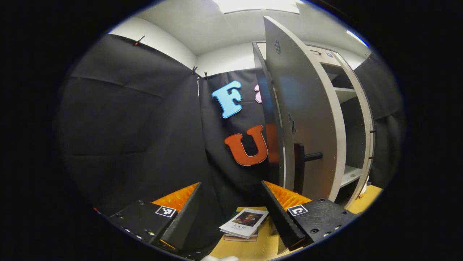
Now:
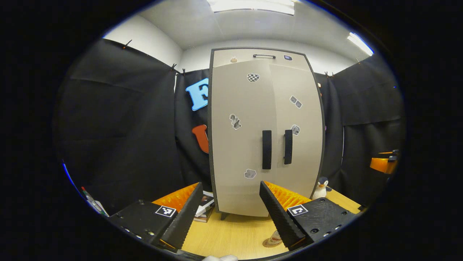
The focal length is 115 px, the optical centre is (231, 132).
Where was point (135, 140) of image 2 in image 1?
[157, 156]
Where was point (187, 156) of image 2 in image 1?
[220, 171]
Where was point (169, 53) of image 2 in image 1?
[184, 57]
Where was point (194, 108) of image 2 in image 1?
[224, 115]
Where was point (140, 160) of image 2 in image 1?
[165, 180]
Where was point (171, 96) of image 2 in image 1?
[195, 102]
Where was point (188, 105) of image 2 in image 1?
[217, 112]
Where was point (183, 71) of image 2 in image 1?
[206, 74]
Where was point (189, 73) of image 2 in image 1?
[213, 77]
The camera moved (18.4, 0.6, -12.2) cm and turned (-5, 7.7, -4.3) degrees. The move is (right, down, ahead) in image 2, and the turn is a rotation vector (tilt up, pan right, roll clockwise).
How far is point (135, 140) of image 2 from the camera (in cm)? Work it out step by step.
Match in image 1: (157, 156)
Lens distortion: too large to triangulate
Depth by eye ≈ 59.4 cm
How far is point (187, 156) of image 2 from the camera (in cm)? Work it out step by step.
Match in image 1: (220, 171)
Lens distortion: too large to triangulate
Depth by eye ≈ 103.6 cm
